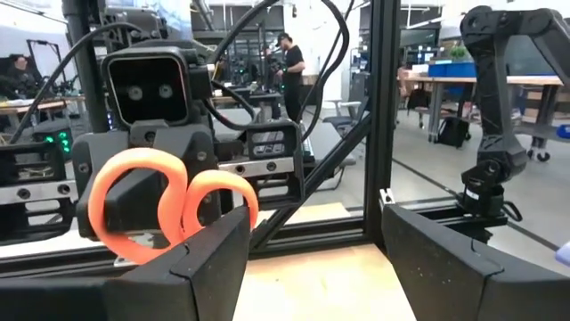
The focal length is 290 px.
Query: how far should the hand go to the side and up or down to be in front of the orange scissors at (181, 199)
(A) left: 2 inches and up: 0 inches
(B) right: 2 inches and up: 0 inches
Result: (A) left: 2 inches and up: 0 inches
